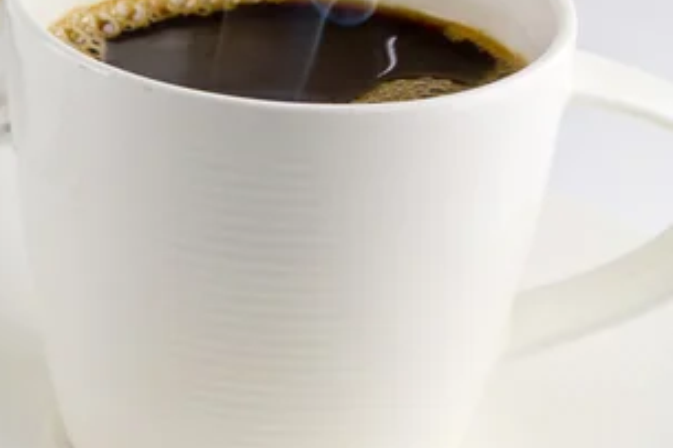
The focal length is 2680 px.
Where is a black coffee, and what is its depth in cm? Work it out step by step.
Position in the image: (287, 47)
Edge pixels: (58, 25), (521, 65)
Size in pixels = sqrt((521 - 58)^2 + (65 - 25)^2) = 465 px
Physical size: about 7.0 cm
Distance from the camera = focal length * physical size / size in pixels = 2680 * 7.0 / 465 = 40.3 cm
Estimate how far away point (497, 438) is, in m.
0.397
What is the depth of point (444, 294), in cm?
37.2
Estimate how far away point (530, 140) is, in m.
0.368
